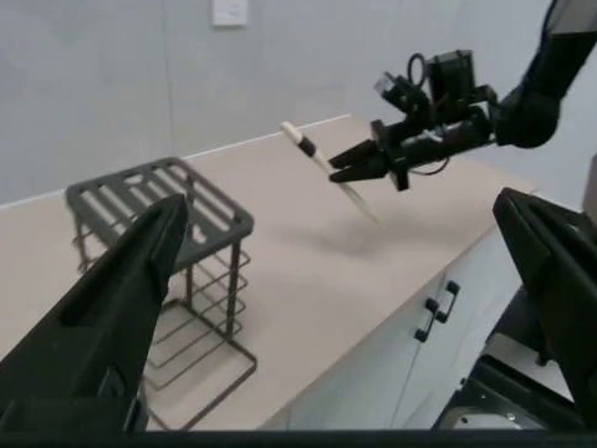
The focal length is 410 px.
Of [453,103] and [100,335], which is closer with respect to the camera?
[100,335]

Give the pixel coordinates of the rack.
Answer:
[220,233]

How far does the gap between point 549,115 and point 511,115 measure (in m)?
0.04

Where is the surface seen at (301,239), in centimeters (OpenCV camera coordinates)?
(0.7, 2.7, 70.3)

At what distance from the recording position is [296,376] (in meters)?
0.47

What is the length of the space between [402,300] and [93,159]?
622 mm

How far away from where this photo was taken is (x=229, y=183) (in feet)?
2.80

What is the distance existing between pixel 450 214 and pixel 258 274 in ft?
1.50

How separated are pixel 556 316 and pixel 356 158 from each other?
477 mm

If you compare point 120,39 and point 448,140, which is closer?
point 448,140

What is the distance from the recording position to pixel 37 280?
1.831 ft

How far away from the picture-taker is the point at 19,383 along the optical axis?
0.07 metres

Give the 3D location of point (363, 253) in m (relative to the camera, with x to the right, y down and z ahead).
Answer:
(0.112, 0.050, 0.686)

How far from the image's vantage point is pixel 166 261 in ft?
0.35

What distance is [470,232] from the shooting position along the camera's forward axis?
79.2 cm

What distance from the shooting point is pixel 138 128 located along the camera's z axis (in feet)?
2.72

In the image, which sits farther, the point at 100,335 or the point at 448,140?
the point at 448,140

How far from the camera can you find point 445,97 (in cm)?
52.4
